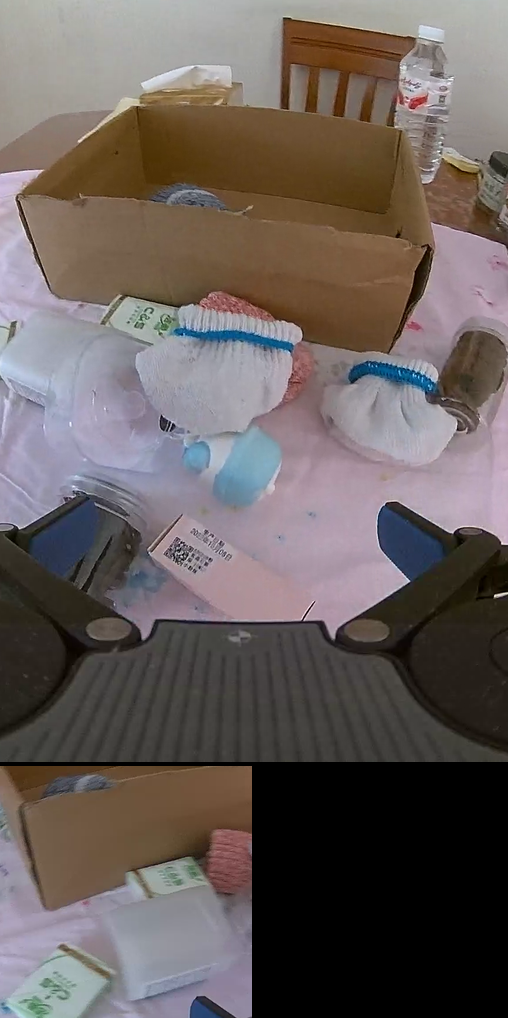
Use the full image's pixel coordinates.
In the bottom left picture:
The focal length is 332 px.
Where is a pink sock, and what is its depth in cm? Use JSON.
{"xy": [231, 862], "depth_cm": 26.1}
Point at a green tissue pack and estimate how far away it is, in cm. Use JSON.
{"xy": [60, 993], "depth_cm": 21.2}
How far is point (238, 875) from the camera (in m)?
0.262
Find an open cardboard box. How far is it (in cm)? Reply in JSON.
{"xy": [153, 831], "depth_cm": 25.0}
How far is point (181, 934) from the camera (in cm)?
21.0
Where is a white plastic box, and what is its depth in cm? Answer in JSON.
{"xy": [164, 949], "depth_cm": 20.6}
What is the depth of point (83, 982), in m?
0.215
